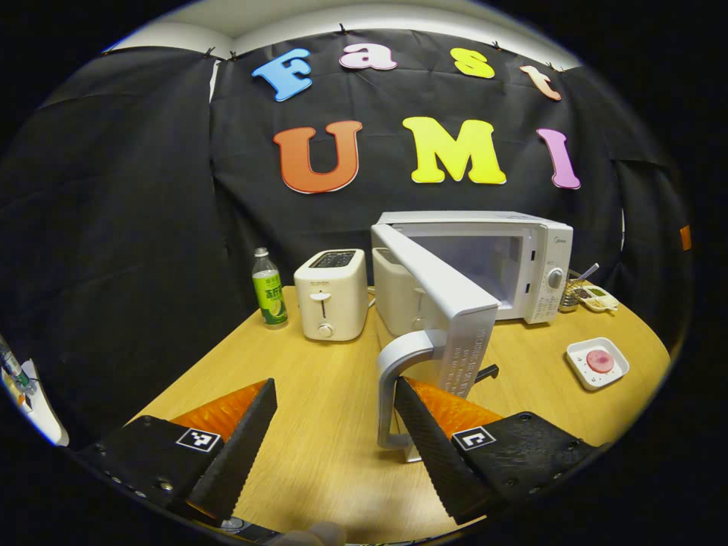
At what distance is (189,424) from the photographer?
0.217 ft

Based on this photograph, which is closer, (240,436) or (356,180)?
(240,436)

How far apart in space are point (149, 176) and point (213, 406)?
795 mm

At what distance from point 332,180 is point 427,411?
0.78 m

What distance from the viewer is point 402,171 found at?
2.408 ft

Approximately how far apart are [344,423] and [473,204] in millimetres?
798

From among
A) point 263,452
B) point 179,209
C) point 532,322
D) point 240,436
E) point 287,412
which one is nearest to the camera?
point 240,436

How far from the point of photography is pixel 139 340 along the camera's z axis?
471 millimetres

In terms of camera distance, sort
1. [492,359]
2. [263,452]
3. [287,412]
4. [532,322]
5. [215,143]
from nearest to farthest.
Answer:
1. [263,452]
2. [287,412]
3. [492,359]
4. [532,322]
5. [215,143]

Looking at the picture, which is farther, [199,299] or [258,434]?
[199,299]

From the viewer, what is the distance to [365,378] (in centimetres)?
34.9

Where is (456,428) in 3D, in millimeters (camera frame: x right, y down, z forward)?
(43, 76, 80)

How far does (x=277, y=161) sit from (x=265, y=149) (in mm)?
72

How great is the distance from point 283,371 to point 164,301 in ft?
1.72

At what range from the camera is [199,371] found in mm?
340

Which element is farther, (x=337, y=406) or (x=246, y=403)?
(x=337, y=406)

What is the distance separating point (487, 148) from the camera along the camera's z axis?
678 mm

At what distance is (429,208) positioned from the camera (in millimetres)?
764

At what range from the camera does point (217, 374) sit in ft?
1.11

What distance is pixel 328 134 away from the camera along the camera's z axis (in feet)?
2.28

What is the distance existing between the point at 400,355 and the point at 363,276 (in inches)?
14.42

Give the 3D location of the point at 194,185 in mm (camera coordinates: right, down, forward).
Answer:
(-553, -338, 611)

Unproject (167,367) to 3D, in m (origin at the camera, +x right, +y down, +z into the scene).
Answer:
(-0.640, 0.357, 0.548)
